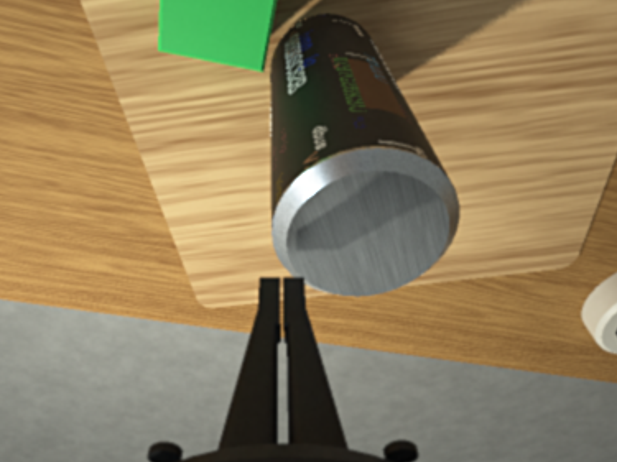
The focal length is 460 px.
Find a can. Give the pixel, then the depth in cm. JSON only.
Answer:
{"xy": [351, 166], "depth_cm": 11.4}

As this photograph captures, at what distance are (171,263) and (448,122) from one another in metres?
0.197

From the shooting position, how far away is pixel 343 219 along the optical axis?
4.83 inches

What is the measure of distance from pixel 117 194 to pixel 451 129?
19.8cm

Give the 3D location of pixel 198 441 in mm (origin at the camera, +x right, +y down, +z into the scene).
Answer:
(-426, 806, 1686)

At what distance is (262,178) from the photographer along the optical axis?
269 mm

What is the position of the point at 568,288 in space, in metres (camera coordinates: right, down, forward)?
(0.193, 0.044, 0.352)

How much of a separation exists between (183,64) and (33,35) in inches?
2.80

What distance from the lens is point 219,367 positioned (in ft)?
4.588

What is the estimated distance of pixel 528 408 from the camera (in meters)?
1.661

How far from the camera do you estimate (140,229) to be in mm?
289

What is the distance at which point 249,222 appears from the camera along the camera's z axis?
289 mm

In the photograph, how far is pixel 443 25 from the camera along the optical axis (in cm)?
22.5

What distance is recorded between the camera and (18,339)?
1257 mm
